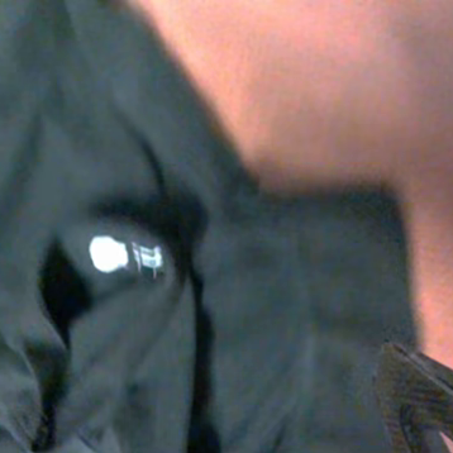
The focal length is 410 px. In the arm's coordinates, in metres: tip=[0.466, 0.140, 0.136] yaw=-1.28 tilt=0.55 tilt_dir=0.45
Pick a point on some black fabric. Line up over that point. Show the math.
Black fabric: at (28, 146)
Spot straight below the gripper: (199, 315)
Offset right in the picture ≈ -0.107 m
Offset up in the picture ≈ 0.103 m
Picture right, in the arm's axes = (cos(yaw), sin(yaw)) = (cos(-1.28), sin(-1.28)) = (0.287, -0.958)
Picture up, in the arm's axes = (-sin(yaw), cos(yaw)) = (0.958, 0.287)
Move = offset right · picture right + offset up · picture up = -0.107 · (0.287, -0.958) + 0.103 · (0.958, 0.287) = (0.068, 0.132) m
New position = tip + move = (0.466, 0.140) + (0.068, 0.132) = (0.534, 0.272) m
Length of the move = √(0.068² + 0.132²) = 0.148 m
Lined up before moving (within 0.02 m)? 0.148 ≥ 0.02, so no
